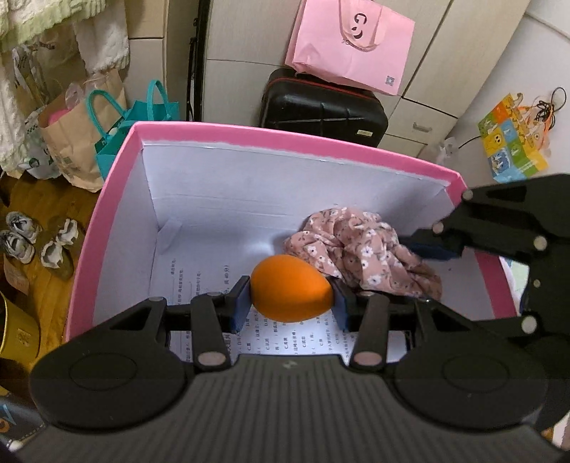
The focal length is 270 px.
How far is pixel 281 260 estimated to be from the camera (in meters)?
0.148

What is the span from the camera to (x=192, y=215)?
0.576 feet

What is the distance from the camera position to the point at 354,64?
0.614m

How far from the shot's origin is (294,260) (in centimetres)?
14.8

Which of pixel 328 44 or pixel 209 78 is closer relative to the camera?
pixel 328 44

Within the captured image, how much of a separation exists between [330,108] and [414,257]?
61.0 centimetres

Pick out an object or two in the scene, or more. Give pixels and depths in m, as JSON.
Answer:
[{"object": "pink box", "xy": [285, 137], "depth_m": 0.132}, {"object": "cloth", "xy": [359, 249], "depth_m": 0.132}, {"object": "black suitcase", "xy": [320, 103], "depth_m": 0.652}, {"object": "orange egg-shaped sponge", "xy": [290, 292], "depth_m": 0.134}, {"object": "pink paper bag", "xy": [348, 43], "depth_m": 0.581}]

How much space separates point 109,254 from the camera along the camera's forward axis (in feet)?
0.301

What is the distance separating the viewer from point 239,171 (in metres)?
0.147

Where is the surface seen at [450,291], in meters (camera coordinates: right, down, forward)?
(0.116, 0.051, 0.158)

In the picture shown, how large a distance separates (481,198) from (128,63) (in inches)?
43.02

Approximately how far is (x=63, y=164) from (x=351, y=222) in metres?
0.898

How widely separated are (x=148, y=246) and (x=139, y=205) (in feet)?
0.112

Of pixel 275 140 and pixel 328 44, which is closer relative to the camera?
pixel 275 140

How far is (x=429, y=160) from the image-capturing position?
3.524 ft

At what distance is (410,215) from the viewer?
196 mm

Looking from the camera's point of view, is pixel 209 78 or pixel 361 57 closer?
pixel 361 57

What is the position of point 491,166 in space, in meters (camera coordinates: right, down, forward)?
(0.685, -0.178, 0.688)
